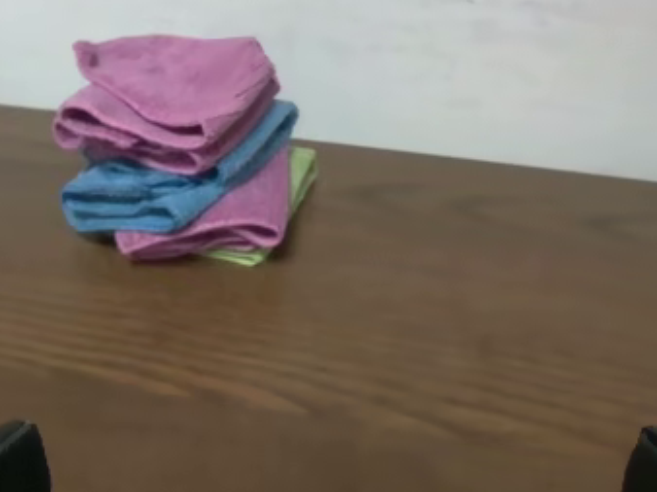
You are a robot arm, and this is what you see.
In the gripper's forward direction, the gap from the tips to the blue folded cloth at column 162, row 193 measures 11.6 in.
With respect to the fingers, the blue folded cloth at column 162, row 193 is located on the left.
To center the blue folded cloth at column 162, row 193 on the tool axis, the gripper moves 4.2 in to the left and 3.1 in down.
